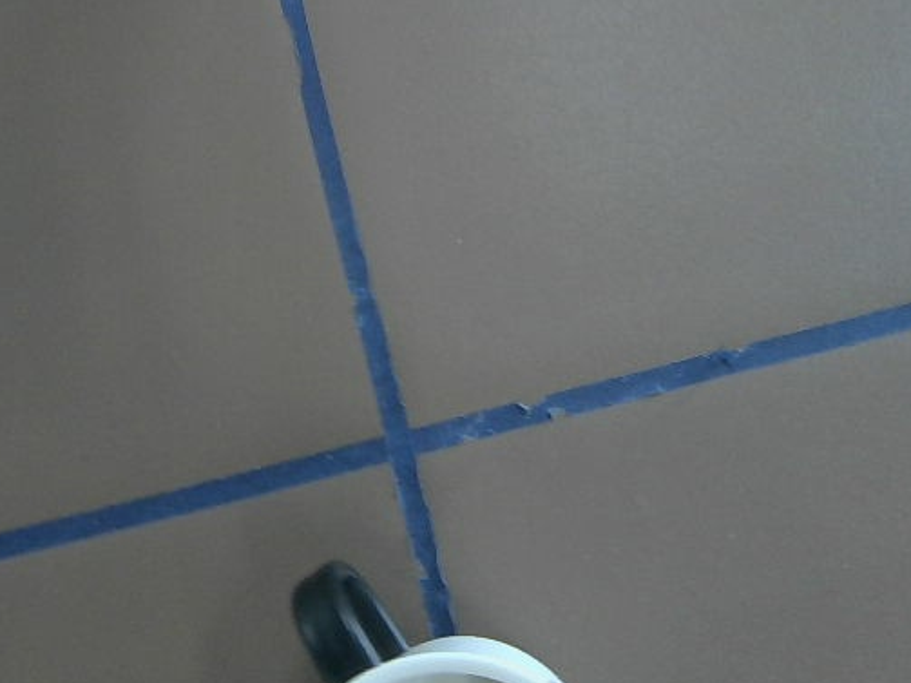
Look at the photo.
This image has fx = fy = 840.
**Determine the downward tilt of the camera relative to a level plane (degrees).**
77 deg.

